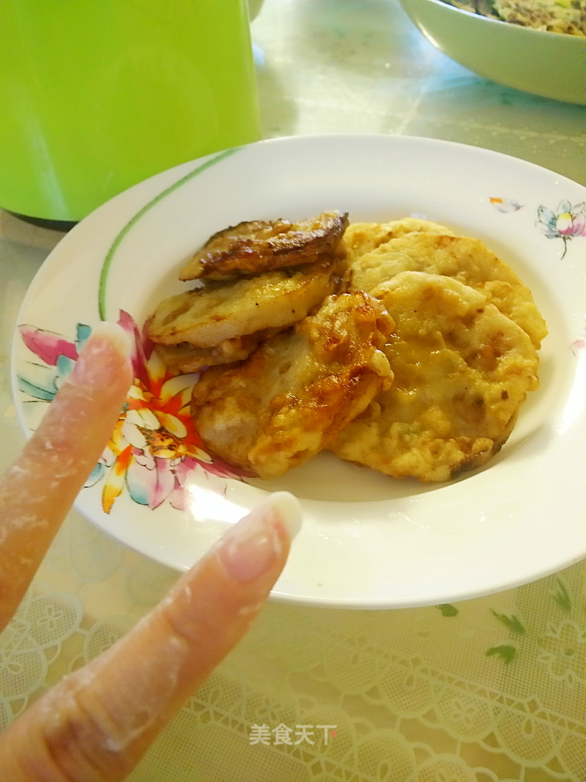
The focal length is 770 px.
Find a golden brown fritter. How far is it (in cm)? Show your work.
Position in the image: (442, 382)
Edge pixels: (405, 476), (477, 290)
Size in the image = √((477 − 405)² + (476 − 290)²) = 199 px
Physical size ≈ 7.3 cm
Distance from the camera = focal length × physical size / size in the image = 770 × 7.3 / 199 = 28.2 cm
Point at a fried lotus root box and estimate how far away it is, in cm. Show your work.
Position in the image: (296, 388)
Edge pixels: (210, 451), (391, 319)
Size in the image = √((391 − 210)² + (451 − 319)²) = 224 px
Physical size ≈ 7.9 cm
Distance from the camera = focal length × physical size / size in the image = 770 × 7.9 / 224 = 27.2 cm
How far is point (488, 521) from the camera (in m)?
0.234
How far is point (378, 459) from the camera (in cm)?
26.8
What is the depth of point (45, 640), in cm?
24.8
